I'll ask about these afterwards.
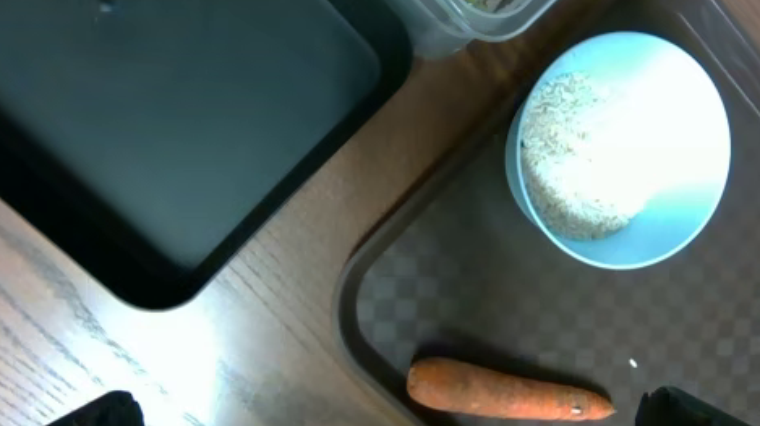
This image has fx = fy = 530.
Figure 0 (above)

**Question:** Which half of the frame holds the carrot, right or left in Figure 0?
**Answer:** right

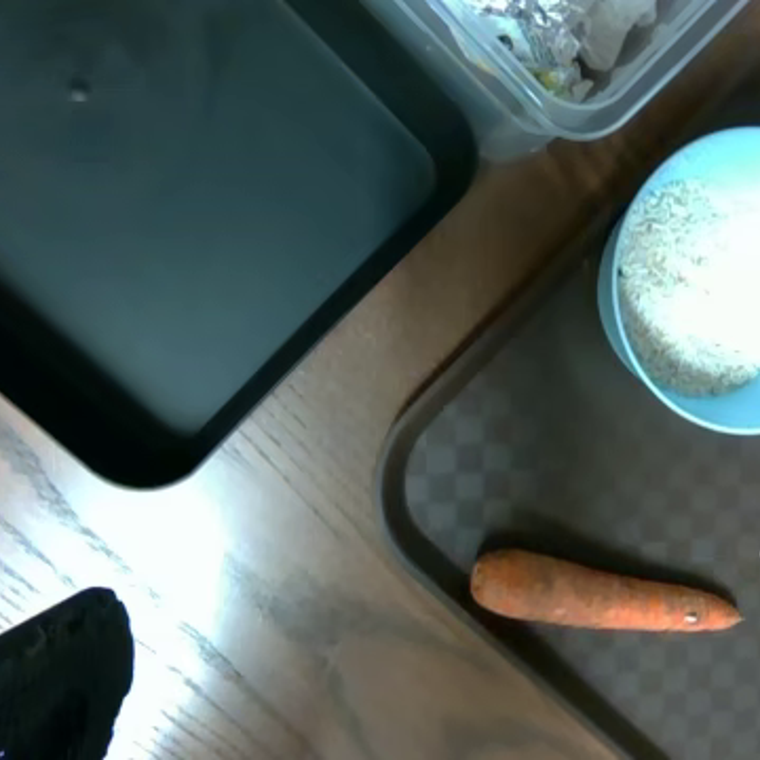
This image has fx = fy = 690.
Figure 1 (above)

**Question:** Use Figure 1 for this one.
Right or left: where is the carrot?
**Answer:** right

